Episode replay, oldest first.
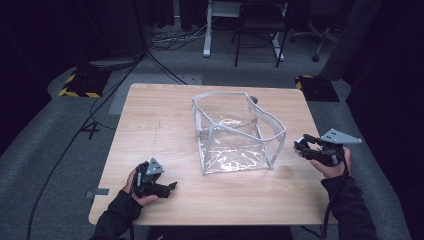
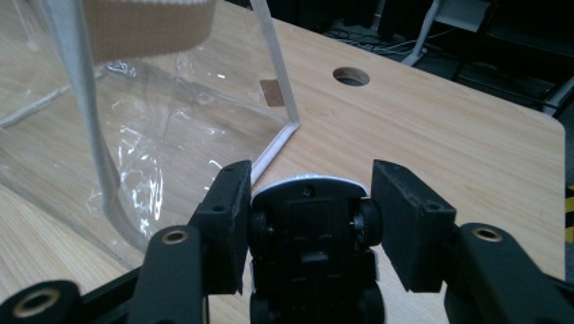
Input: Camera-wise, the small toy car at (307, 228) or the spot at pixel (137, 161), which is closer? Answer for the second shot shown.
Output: the small toy car at (307, 228)
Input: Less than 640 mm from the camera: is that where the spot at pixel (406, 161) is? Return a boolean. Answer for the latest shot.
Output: true
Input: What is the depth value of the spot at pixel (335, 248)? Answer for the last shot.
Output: roughly 92 mm
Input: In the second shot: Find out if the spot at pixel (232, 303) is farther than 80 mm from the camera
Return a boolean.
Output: true
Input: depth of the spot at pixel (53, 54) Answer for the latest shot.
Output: roughly 375 mm
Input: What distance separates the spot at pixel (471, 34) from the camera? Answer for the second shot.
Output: roughly 1603 mm
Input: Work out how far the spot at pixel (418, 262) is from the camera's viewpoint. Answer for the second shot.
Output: roughly 72 mm
